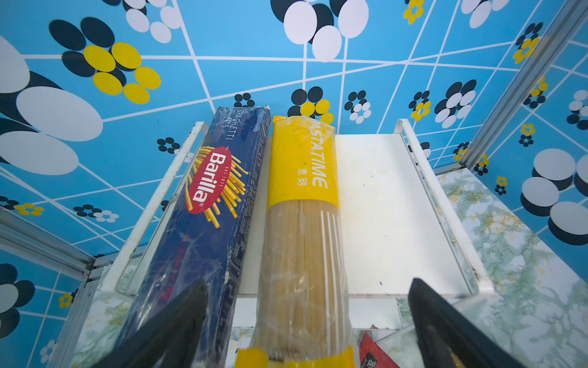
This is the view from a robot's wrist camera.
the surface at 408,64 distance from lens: 0.437 meters
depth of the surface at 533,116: 0.542 meters
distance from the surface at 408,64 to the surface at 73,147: 0.653 meters
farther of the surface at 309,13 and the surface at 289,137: the surface at 309,13
